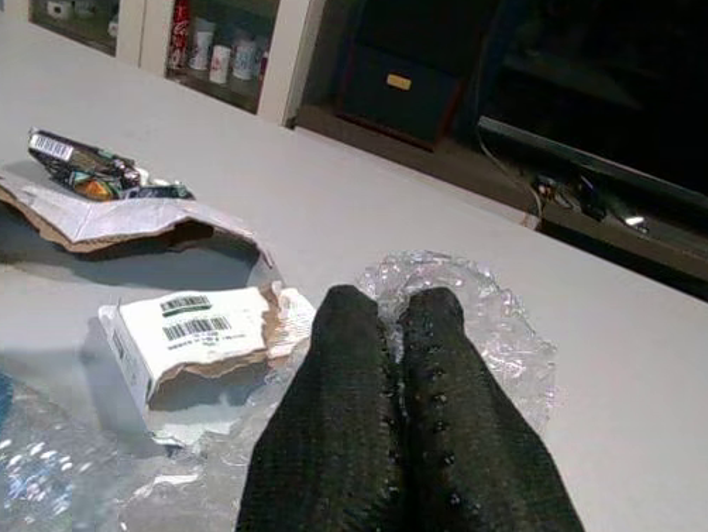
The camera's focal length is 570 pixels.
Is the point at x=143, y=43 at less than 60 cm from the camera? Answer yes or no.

No

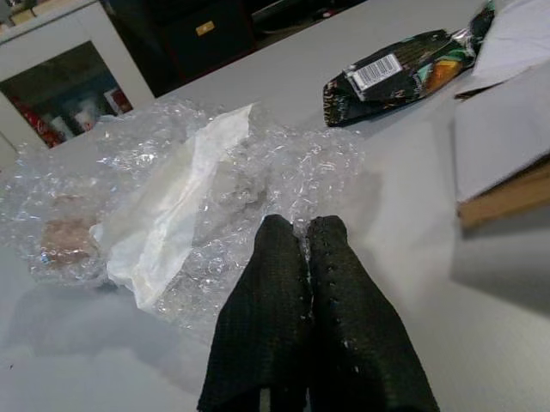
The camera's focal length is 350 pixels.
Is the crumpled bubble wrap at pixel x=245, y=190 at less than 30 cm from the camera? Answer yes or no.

Yes

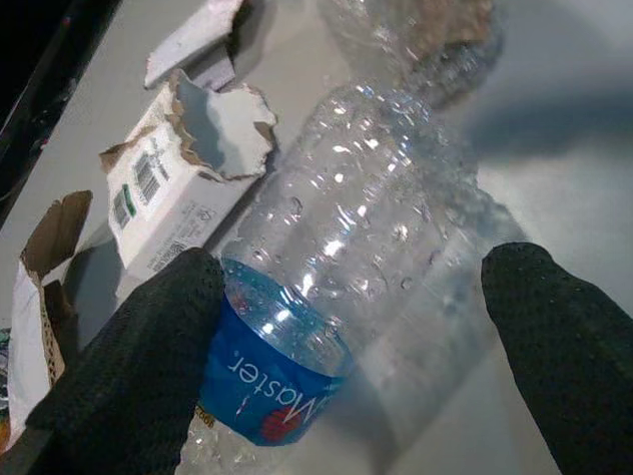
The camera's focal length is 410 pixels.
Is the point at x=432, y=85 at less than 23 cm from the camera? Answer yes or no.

Yes

